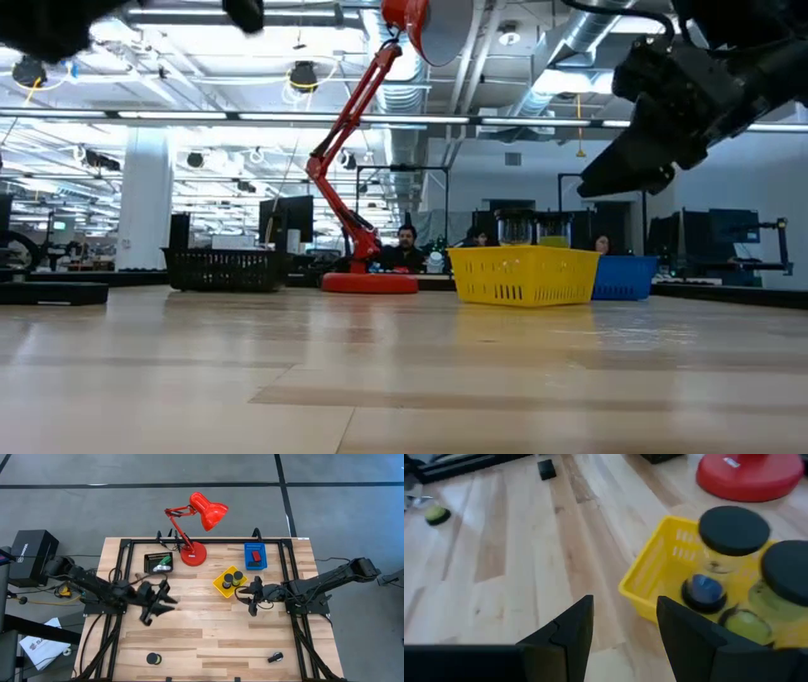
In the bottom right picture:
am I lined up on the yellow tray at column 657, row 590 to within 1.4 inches no
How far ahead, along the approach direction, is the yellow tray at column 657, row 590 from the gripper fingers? 0.118 meters
